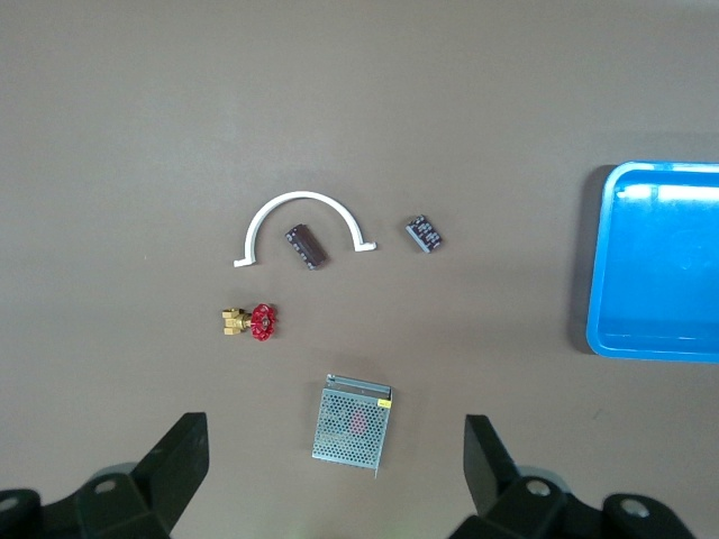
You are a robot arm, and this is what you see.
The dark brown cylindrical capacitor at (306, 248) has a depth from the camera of 60.0 cm.
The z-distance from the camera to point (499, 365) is 63.2 cm.
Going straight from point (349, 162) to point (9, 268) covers 53.6 cm.
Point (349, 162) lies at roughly 60.3 cm from the camera.
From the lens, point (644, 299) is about 60.4 cm away.
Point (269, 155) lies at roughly 60.7 cm from the camera.
